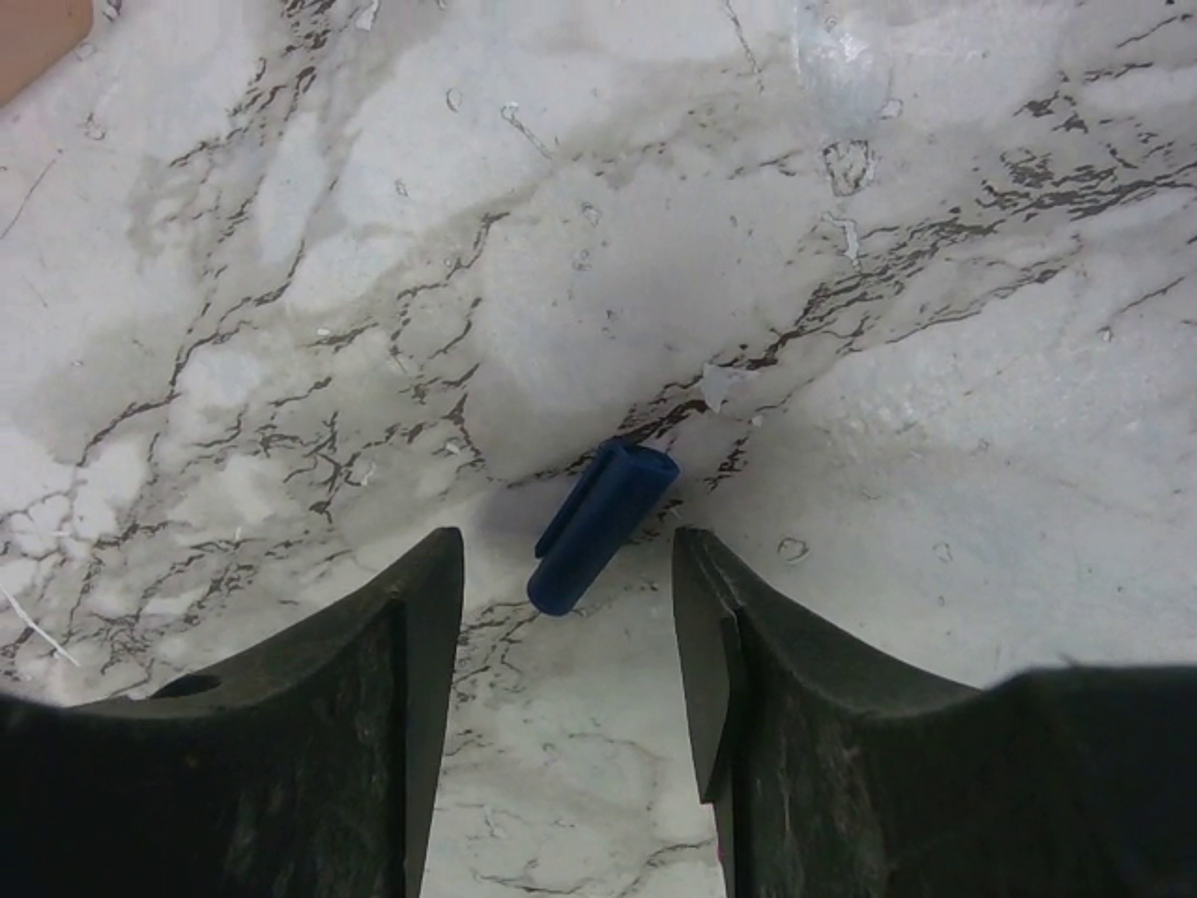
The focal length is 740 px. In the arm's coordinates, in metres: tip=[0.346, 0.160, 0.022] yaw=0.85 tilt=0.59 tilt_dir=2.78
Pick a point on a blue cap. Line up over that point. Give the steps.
Blue cap: pixel (603, 494)
Spot straight below the gripper: (568, 542)
Gap right in the image ~ 0.007 m
Gap up in the image ~ 0.013 m
Image right, in the arm's axes = (cos(yaw), sin(yaw)) = (cos(0.85), sin(0.85)) = (0.660, 0.751)
Image up, in the arm's axes = (-sin(yaw), cos(yaw)) = (-0.751, 0.660)
Move = gap right * image right + gap up * image up = 0.007 * (0.660, 0.751) + 0.013 * (-0.751, 0.660) = (-0.005, 0.014) m
New position = tip + move = (0.346, 0.160) + (-0.005, 0.014) = (0.341, 0.174) m
Length of the move = sqrt((-0.005)**2 + 0.014**2) = 0.015 m
Lined up already (within 0.02 m)? 0.015 < 0.02, so yes
